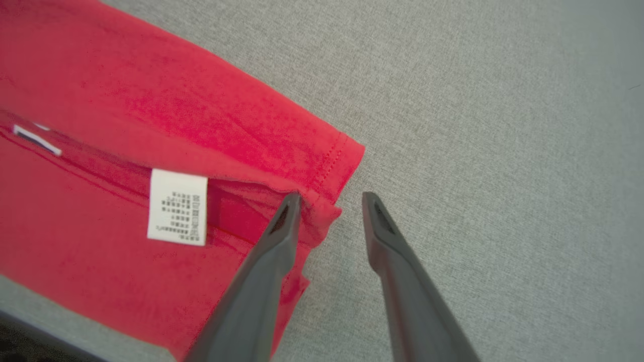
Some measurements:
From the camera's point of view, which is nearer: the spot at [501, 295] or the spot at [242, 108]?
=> spot at [242, 108]
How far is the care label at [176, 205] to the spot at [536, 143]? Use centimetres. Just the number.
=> 25.7
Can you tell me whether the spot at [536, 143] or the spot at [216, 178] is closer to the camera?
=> spot at [216, 178]
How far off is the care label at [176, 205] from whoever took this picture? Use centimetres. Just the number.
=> 12.3
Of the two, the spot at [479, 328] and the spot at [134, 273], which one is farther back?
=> spot at [479, 328]
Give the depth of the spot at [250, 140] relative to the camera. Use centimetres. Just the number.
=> 14.1
